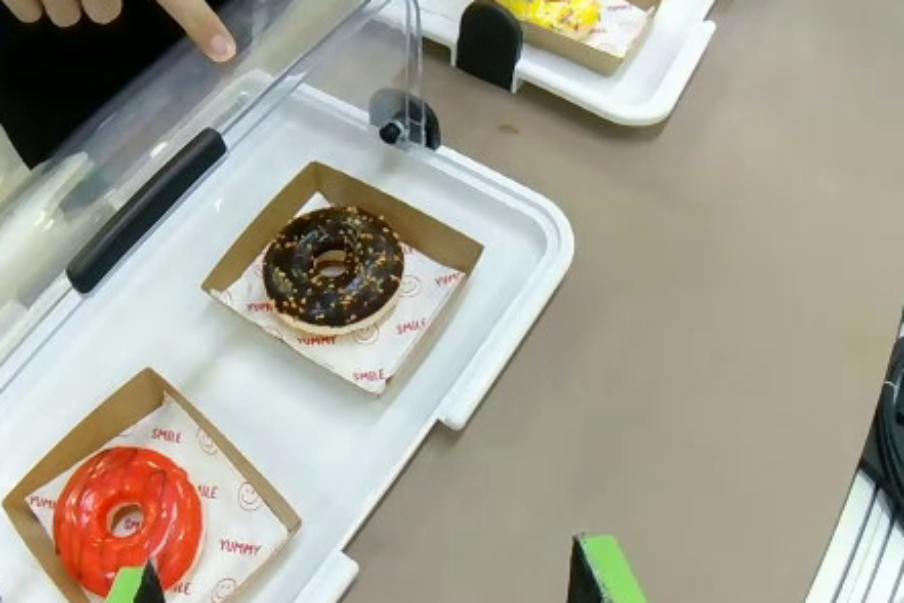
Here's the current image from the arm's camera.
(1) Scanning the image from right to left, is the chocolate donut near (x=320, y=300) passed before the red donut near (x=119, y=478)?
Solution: Yes.
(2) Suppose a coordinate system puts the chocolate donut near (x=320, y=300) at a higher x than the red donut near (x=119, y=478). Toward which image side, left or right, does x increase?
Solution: Right.
